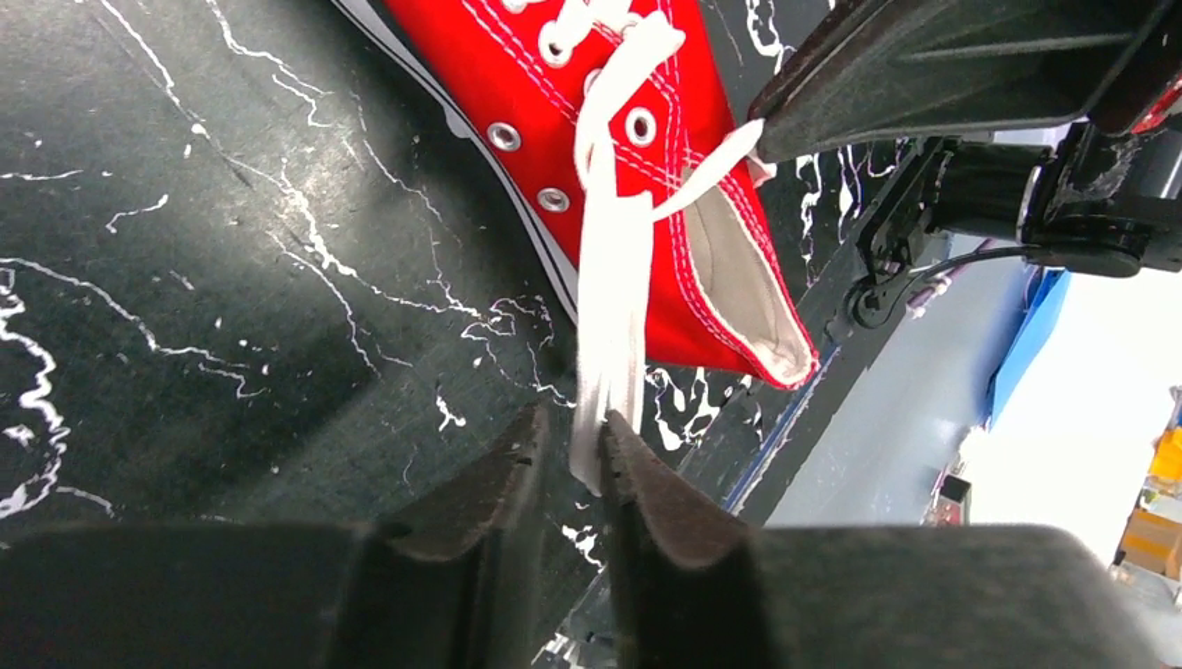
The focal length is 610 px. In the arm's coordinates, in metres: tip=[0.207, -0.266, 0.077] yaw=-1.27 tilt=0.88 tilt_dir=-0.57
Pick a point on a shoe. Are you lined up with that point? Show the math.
Shoe: pixel (572, 82)
Spot straight below the gripper: (443, 347)
Error right in the image ~ 0.011 m
Error up in the image ~ 0.076 m
Image right, in the arm's axes = (cos(yaw), sin(yaw)) = (cos(-1.27), sin(-1.27)) = (0.296, -0.955)
Image up, in the arm's axes = (-sin(yaw), cos(yaw)) = (0.955, 0.296)
Move = error right * image right + error up * image up = 0.011 * (0.296, -0.955) + 0.076 * (0.955, 0.296) = (0.076, 0.012) m
Goal = tip + move = (0.207, -0.266) + (0.076, 0.012) = (0.283, -0.254) m
Length of the move = sqrt(0.076**2 + 0.012**2) = 0.077 m
Lined up (within 0.02 m)? 0.077 >= 0.02, so no
